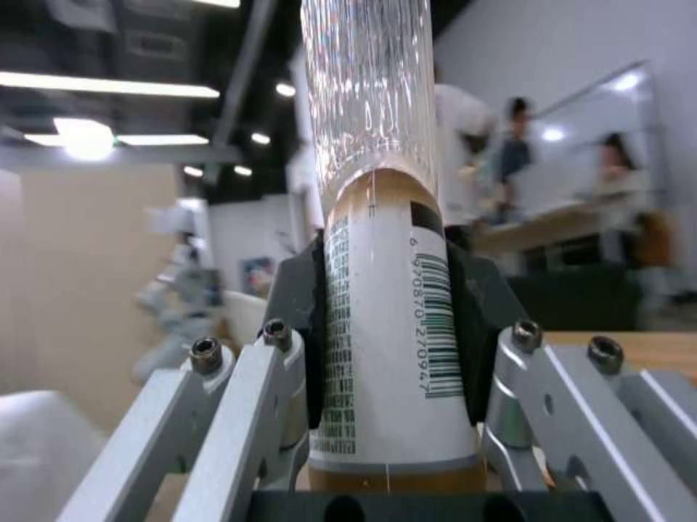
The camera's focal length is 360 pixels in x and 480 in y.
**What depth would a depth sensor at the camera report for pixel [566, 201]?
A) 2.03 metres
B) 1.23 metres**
A

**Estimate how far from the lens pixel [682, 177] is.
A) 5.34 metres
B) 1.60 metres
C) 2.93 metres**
C

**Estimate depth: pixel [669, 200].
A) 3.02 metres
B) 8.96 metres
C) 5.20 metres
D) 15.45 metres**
A

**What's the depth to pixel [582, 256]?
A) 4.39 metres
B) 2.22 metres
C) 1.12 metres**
B

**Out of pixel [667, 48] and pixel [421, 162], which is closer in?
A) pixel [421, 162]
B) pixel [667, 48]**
A

